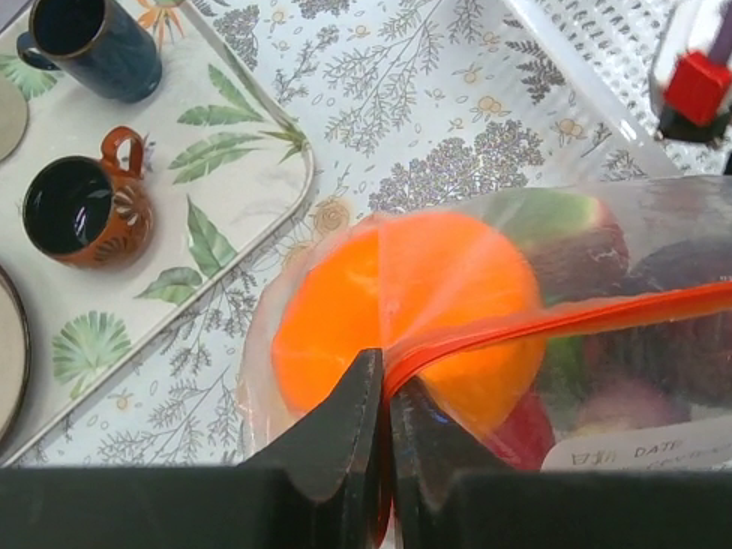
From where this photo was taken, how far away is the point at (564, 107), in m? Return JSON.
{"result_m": 0.414}
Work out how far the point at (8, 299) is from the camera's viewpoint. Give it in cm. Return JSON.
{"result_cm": 47.7}
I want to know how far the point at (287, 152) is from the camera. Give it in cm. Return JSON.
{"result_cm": 45.6}
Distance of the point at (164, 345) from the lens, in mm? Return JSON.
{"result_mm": 457}
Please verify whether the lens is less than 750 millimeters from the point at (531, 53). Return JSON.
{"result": true}
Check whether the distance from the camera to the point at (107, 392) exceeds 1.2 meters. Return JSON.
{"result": false}
